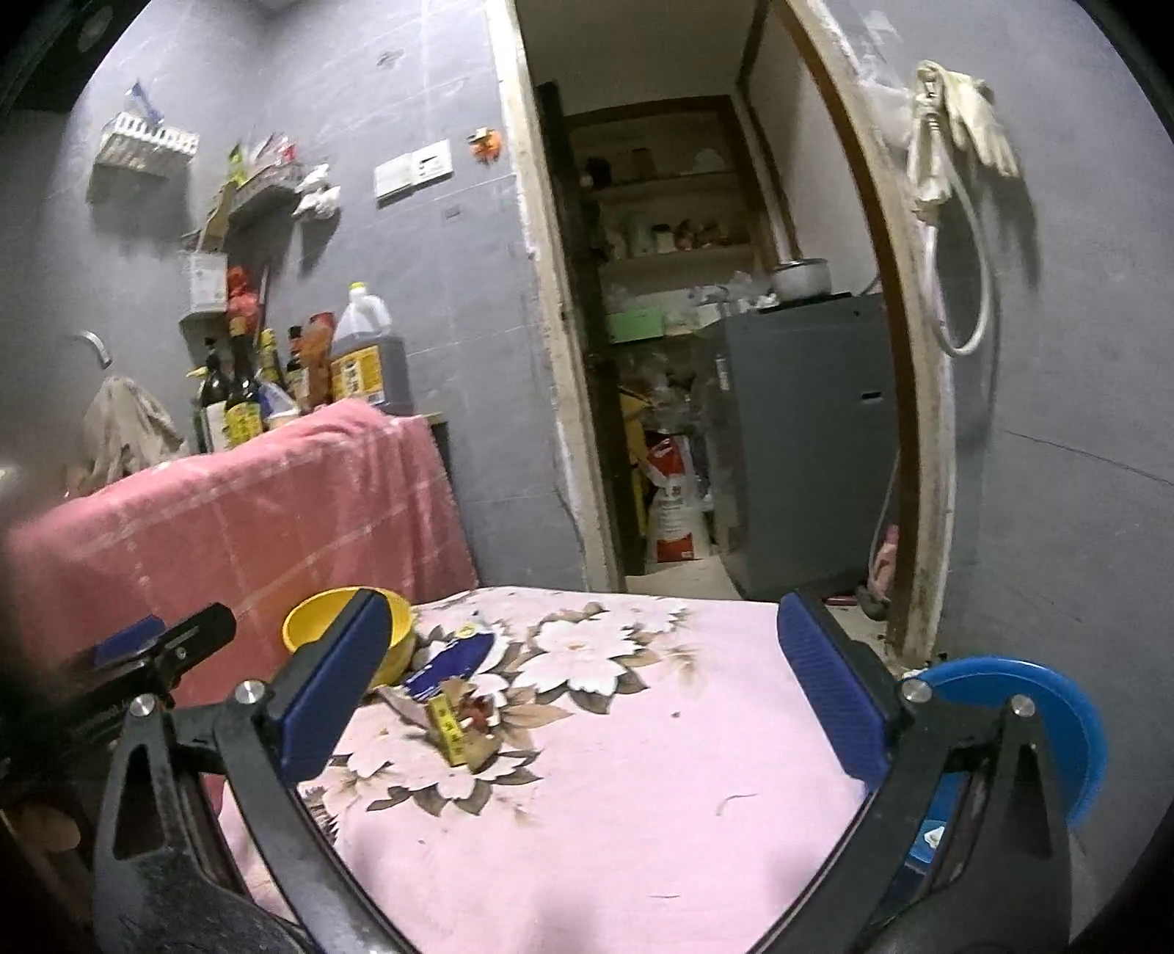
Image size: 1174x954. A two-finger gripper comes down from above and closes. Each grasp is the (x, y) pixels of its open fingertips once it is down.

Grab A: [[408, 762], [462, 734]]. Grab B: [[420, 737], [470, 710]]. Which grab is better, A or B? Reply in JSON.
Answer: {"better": "B", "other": "misses"}

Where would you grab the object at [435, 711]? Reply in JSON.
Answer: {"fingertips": [[420, 734], [471, 715]]}

